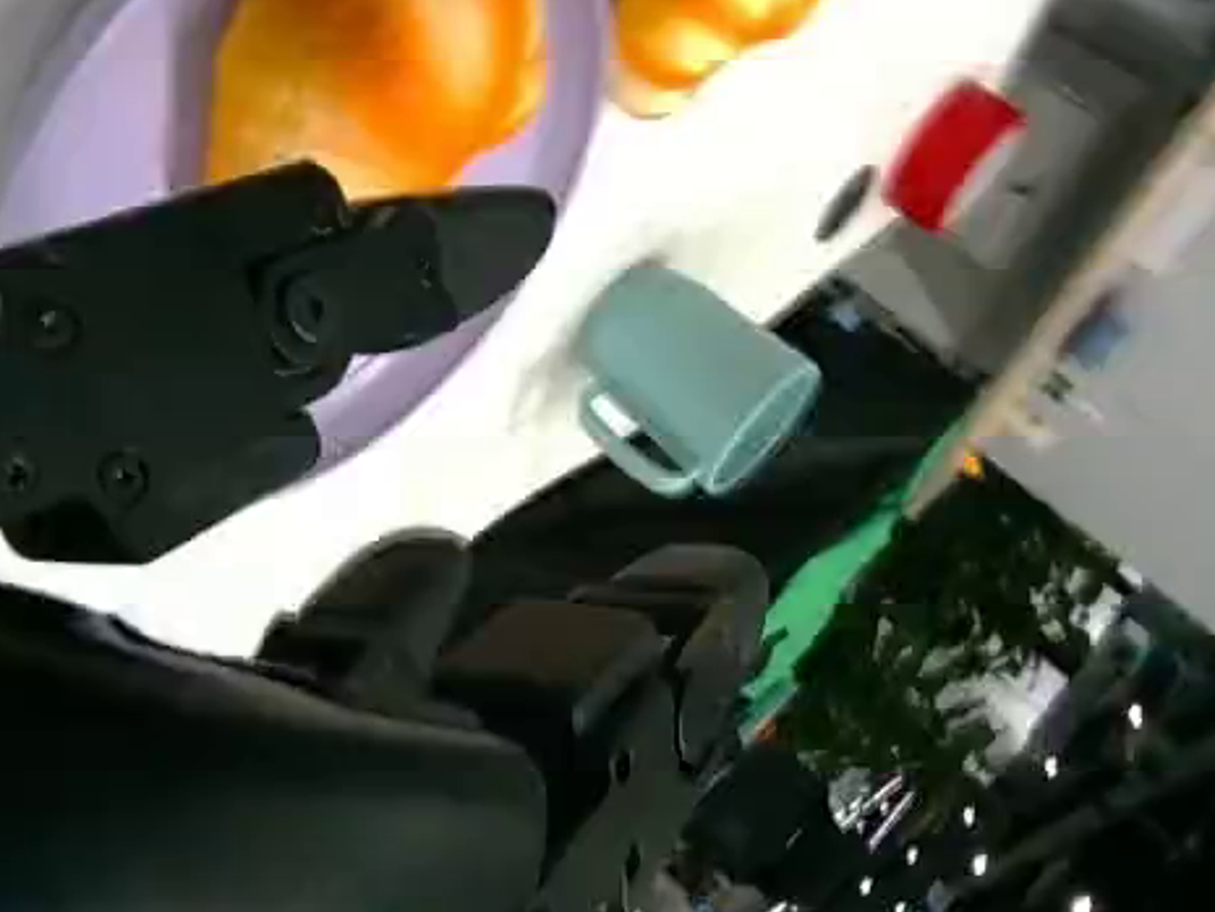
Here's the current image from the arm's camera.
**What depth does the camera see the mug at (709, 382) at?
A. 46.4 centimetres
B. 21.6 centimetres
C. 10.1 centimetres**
A

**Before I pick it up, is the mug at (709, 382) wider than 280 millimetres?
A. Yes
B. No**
B

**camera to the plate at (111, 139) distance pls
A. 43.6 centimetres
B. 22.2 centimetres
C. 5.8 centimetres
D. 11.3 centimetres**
B

